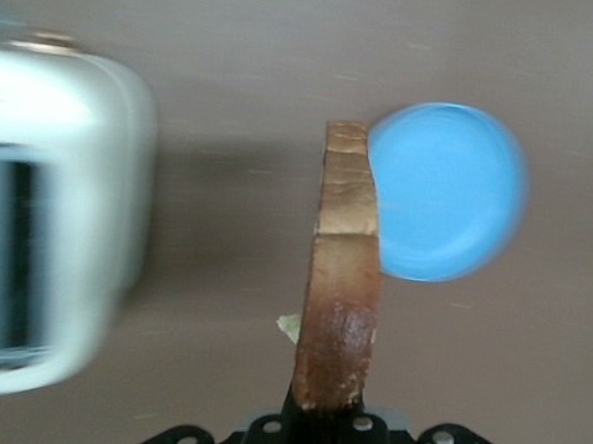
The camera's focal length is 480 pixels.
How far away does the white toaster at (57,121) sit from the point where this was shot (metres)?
0.283
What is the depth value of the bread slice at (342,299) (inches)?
4.6
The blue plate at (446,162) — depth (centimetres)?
53.5
